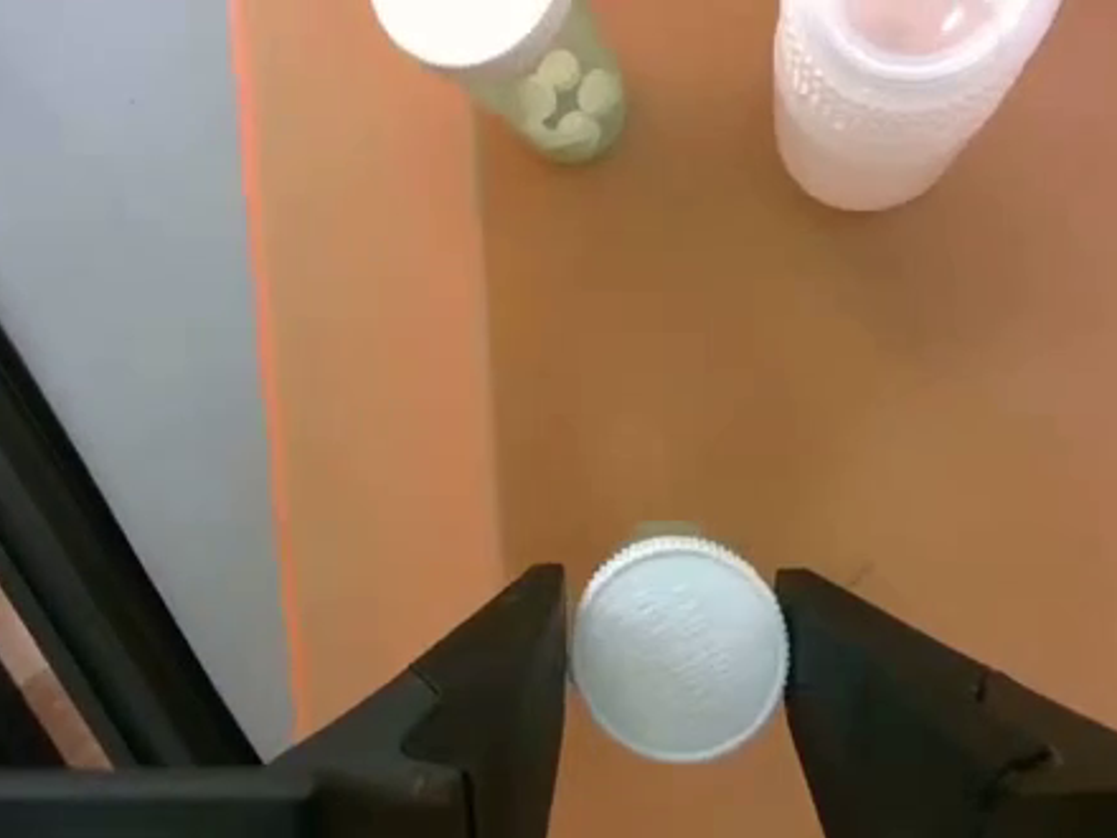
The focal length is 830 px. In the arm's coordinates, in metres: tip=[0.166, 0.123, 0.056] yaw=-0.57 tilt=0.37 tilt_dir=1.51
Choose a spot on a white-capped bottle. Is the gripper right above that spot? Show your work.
White-capped bottle: pixel (679, 646)
Spot straight below the gripper: (674, 600)
Offset right in the picture ≈ 0.002 m
Offset up in the picture ≈ -0.002 m
Picture right, in the arm's axes = (cos(yaw), sin(yaw)) = (cos(-0.57), sin(-0.57)) = (0.842, -0.540)
Picture up, in the arm's axes = (-sin(yaw), cos(yaw)) = (0.540, 0.842)
Move = offset right × picture right + offset up × picture up = 0.002 × (0.842, -0.540) + (-0.002) × (0.540, 0.842) = (0.001, -0.003) m
New position = tip + move = (0.166, 0.123) + (0.001, -0.003) = (0.167, 0.120) m
Distance to move = √(0.001² + (-0.003)²) = 0.003 m
Lined up (within 0.02 m)? 0.003 < 0.02, so yes
